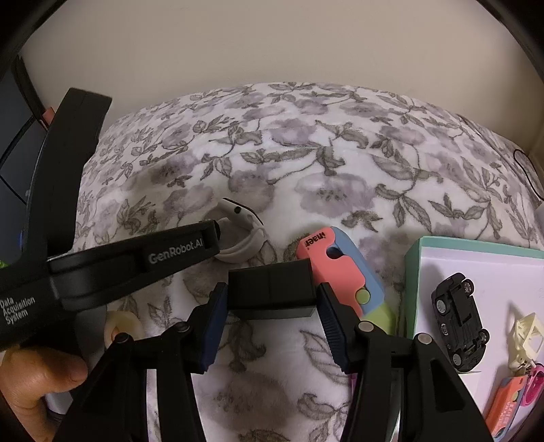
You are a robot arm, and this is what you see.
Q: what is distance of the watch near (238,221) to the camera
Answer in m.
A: 0.165 m
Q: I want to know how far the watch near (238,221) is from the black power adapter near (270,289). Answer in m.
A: 0.071 m
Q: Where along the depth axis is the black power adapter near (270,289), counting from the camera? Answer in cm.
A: 11.2 cm
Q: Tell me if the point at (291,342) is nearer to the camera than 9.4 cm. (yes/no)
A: no
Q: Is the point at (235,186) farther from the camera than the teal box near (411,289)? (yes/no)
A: yes
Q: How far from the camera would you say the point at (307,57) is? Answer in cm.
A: 28.6 cm
